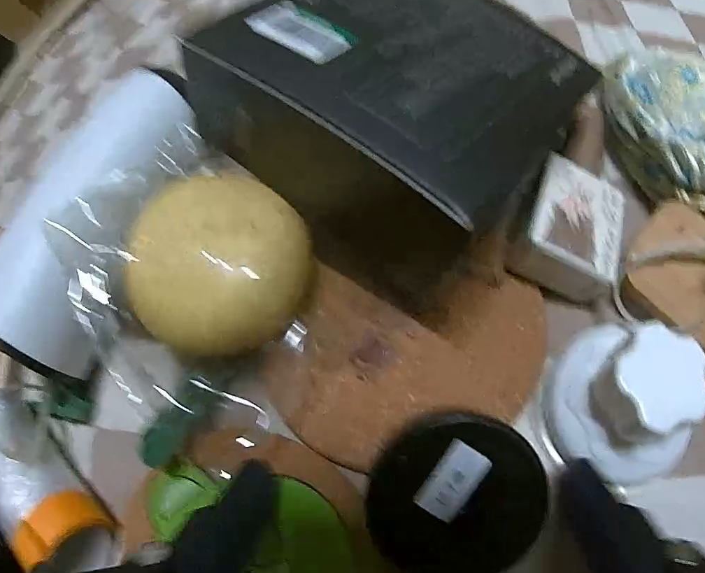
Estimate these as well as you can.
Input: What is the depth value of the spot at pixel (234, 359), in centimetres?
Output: about 13.5 centimetres
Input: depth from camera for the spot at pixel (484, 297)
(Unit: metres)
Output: about 0.132 metres
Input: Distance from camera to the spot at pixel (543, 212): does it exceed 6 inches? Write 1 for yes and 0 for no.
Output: 0
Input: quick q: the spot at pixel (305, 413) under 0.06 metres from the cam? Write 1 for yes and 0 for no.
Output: 0
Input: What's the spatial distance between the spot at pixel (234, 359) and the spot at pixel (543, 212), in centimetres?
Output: about 10.6 centimetres
